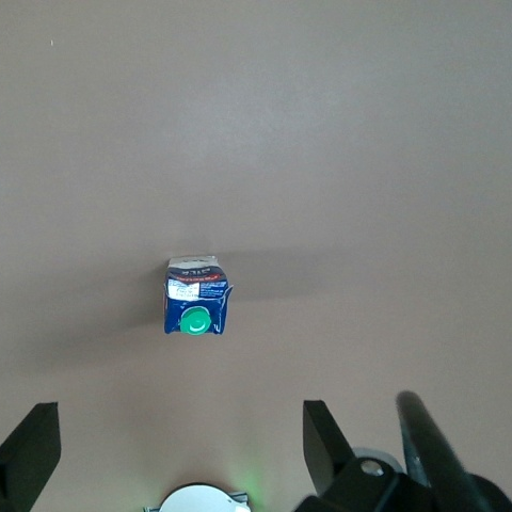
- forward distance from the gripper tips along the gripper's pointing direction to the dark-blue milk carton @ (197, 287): 29 cm.
